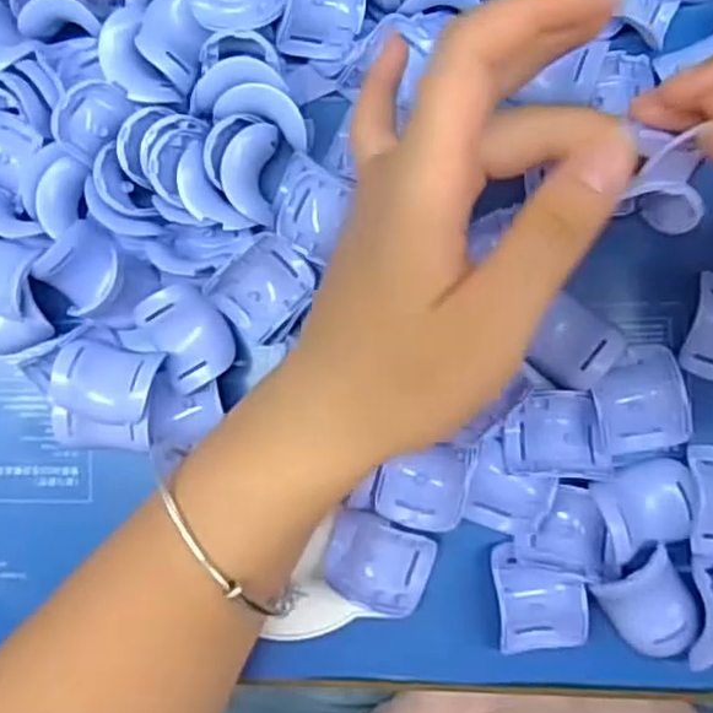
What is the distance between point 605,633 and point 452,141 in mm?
201

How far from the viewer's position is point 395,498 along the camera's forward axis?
29.7 centimetres

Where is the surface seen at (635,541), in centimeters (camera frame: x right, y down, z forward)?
(9.4, 6.2, 28.7)

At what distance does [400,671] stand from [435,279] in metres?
0.192

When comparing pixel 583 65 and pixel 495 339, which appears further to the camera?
pixel 583 65

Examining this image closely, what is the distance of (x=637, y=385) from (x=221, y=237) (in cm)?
16.6

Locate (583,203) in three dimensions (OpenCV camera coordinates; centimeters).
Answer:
(5.7, -3.9, 20.0)

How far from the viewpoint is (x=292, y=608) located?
313 mm

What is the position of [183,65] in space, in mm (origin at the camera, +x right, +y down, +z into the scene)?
(-65, -109, 288)

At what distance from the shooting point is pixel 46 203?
0.951 feet

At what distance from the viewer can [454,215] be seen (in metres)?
0.202

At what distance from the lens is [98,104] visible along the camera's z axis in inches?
11.44

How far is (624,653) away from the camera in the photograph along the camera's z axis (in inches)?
12.16

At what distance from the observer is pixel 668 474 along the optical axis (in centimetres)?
29.3

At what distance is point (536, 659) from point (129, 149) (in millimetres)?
244

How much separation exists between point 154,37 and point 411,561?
0.707 feet

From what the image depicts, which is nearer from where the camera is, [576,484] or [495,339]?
[495,339]

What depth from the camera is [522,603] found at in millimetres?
302

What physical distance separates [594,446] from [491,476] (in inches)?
1.54

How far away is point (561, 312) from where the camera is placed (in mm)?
299
